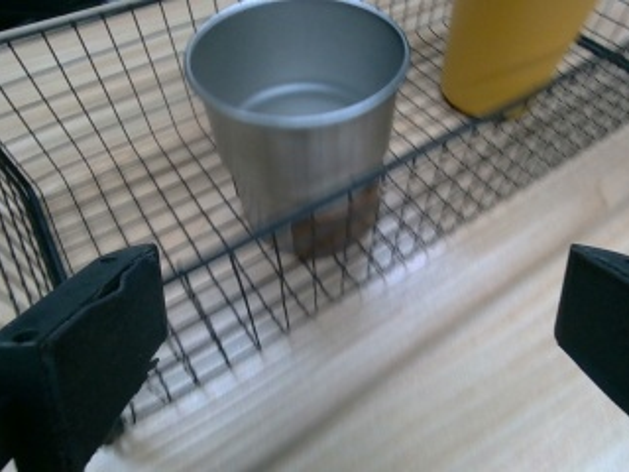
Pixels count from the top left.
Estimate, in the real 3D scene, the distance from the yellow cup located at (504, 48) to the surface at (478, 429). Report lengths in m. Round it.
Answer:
The distance is about 0.18 metres.
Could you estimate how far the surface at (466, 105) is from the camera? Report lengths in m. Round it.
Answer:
The surface at (466, 105) sits about 0.25 metres away.
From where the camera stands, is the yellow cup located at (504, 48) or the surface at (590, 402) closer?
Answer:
The surface at (590, 402) is closer.
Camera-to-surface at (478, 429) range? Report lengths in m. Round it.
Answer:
Its depth is about 0.16 metres.
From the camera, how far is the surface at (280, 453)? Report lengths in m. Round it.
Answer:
Maybe 0.15 metres.
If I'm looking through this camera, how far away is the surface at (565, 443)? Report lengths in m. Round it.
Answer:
0.15 metres from the camera.
